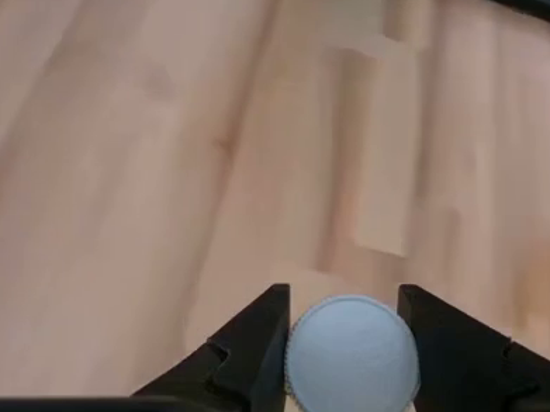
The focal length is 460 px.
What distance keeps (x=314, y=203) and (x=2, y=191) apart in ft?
0.64

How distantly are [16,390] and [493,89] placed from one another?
426mm

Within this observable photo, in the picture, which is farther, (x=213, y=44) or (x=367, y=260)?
(x=213, y=44)

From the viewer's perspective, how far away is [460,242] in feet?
1.09

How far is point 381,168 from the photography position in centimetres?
34.5

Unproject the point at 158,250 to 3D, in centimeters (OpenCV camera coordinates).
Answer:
(-7.2, 2.8, 28.6)

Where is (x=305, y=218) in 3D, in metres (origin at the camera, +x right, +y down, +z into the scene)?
(0.022, 0.009, 0.315)

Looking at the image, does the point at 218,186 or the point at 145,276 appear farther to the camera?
the point at 218,186

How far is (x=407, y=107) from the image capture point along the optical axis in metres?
0.38

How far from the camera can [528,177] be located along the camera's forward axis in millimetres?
371

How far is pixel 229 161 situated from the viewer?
0.32m

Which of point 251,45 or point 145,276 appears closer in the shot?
point 145,276

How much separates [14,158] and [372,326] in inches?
10.99

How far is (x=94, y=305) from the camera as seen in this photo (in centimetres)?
26.6

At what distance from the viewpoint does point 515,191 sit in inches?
14.24

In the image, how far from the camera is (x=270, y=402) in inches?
2.95

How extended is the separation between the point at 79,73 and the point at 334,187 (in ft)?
0.64

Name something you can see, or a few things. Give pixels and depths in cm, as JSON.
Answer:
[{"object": "white-capped amber medicine bottle", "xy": [350, 366], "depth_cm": 8.4}]
